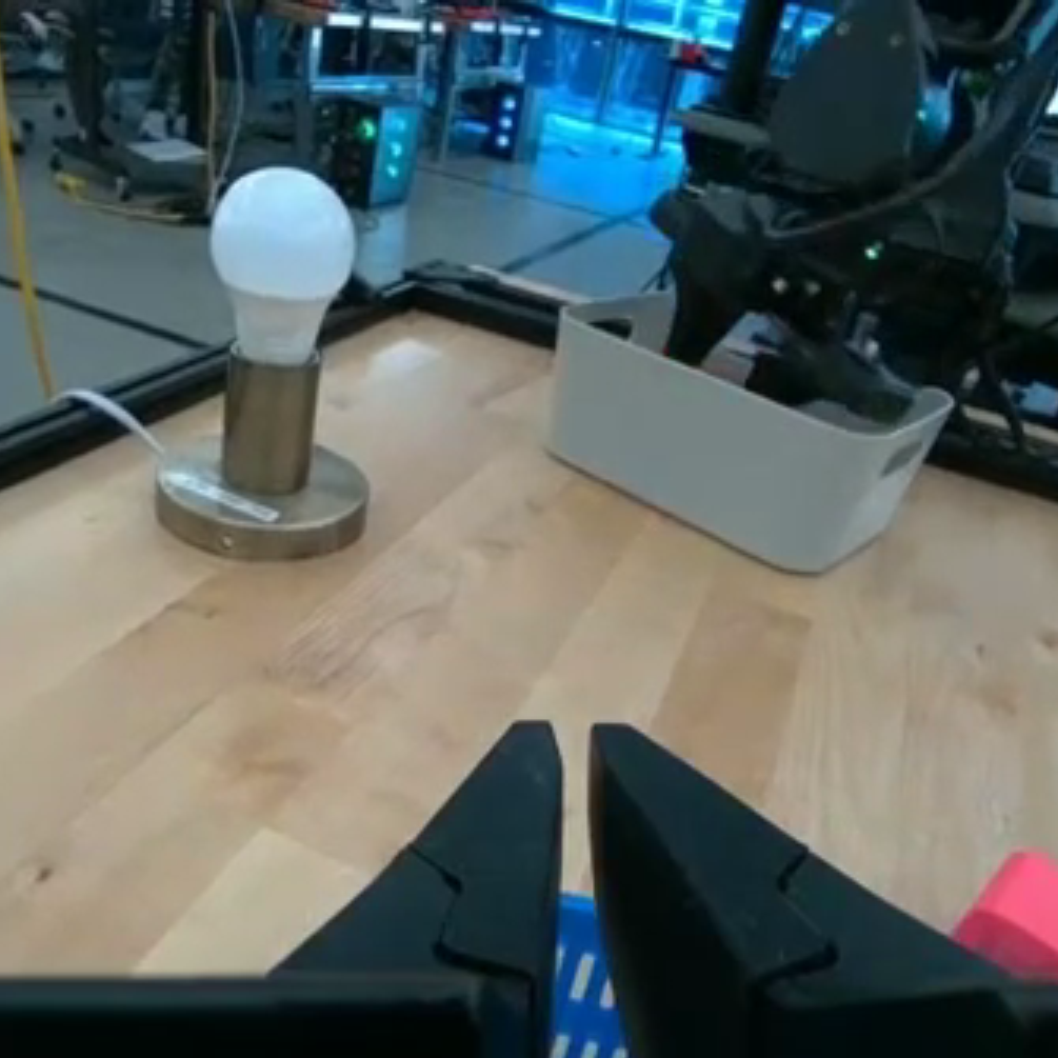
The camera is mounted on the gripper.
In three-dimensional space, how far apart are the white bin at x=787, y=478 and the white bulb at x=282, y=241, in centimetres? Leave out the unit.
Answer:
26.3
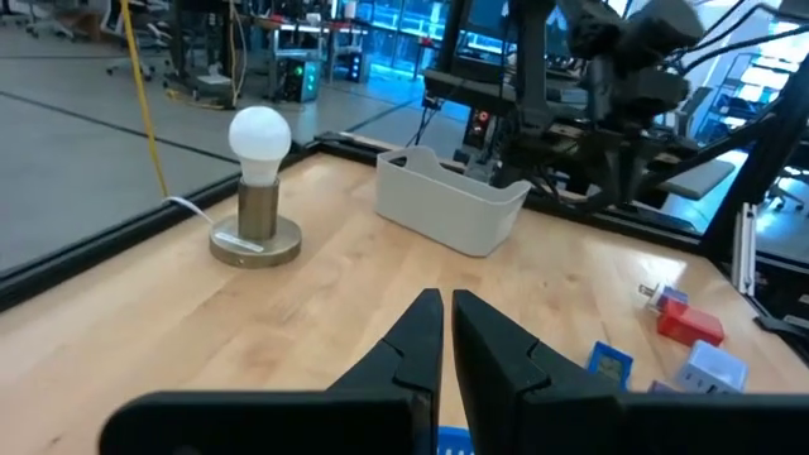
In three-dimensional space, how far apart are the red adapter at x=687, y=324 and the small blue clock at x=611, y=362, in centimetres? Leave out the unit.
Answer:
13.9
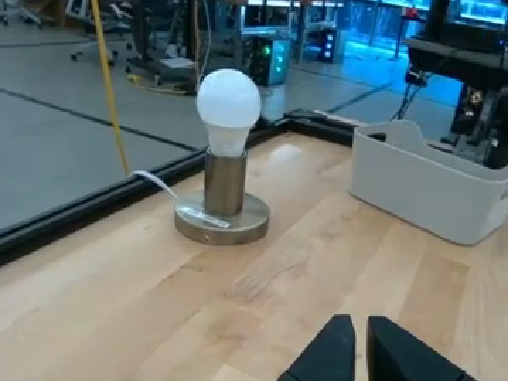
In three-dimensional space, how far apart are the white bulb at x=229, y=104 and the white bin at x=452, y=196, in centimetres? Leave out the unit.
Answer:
25.5
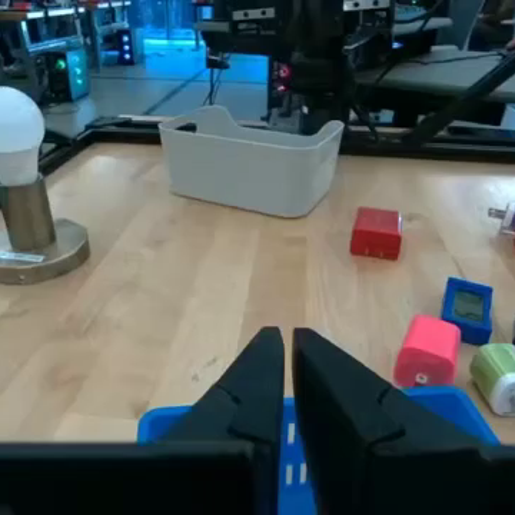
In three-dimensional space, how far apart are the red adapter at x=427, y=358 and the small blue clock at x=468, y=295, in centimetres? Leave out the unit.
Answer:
11.6
